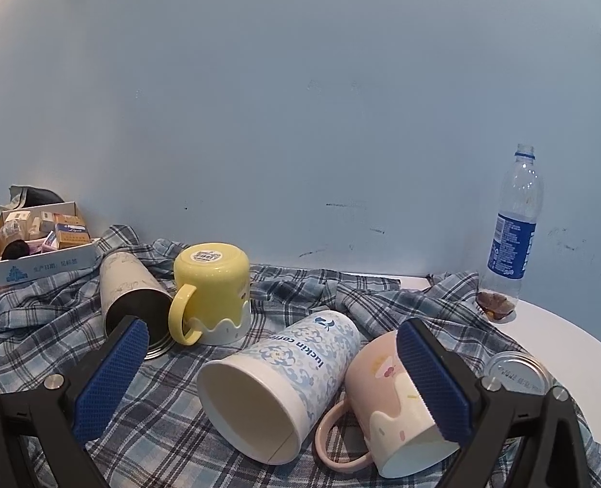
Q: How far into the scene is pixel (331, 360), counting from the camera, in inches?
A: It's 8.2 in away.
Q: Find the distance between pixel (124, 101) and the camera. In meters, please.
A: 0.434 m.
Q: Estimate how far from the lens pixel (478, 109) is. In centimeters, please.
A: It's roughly 38.8 cm from the lens.
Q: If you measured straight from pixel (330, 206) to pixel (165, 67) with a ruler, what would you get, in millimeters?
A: 378 mm
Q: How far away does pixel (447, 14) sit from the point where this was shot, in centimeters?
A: 33.5 cm from the camera.
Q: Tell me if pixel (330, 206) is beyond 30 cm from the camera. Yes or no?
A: Yes.
